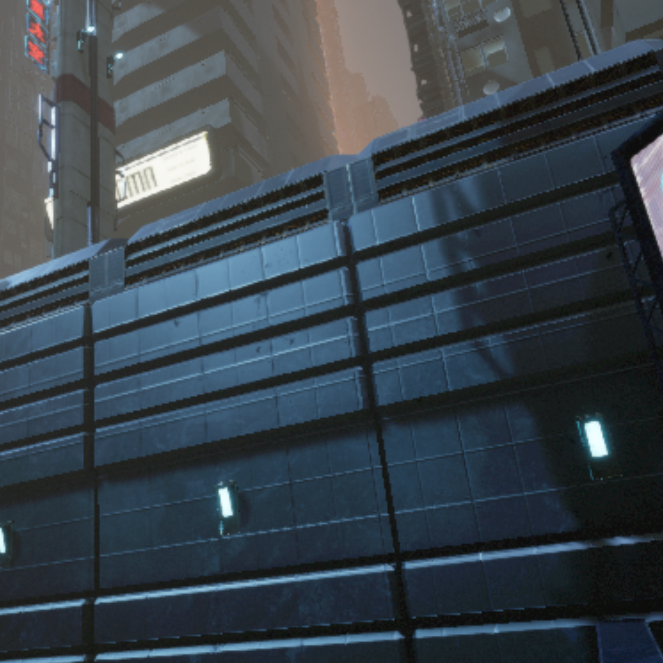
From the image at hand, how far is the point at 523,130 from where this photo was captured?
393 inches

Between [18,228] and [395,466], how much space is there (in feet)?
165

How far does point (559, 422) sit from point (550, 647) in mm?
3048

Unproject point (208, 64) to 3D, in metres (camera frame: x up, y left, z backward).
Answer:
(13.68, 6.31, -30.09)

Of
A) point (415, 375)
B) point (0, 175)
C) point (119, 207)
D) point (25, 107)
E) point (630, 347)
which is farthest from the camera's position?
point (25, 107)

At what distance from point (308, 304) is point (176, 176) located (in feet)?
68.0

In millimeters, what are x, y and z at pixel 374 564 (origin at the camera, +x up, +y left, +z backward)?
(-3752, -686, -8966)

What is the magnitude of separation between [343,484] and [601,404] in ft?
13.6

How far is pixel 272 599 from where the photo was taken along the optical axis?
905 centimetres

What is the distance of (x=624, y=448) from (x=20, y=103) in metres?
60.6

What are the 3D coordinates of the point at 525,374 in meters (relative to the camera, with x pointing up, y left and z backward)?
(-0.65, -2.90, -8.43)

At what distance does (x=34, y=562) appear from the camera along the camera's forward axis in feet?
37.5

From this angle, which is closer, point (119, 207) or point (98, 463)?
point (98, 463)

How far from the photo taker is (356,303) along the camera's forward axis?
10099 mm

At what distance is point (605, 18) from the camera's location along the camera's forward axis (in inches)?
890

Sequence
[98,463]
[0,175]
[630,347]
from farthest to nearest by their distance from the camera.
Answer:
[0,175], [98,463], [630,347]

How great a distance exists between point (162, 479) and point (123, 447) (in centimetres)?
105

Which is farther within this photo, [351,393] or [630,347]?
[351,393]

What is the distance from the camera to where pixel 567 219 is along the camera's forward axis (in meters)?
8.80

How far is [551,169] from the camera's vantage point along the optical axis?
9120 mm

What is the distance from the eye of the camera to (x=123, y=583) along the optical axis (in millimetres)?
10483

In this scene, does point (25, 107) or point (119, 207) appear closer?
point (119, 207)

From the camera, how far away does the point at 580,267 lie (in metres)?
8.53
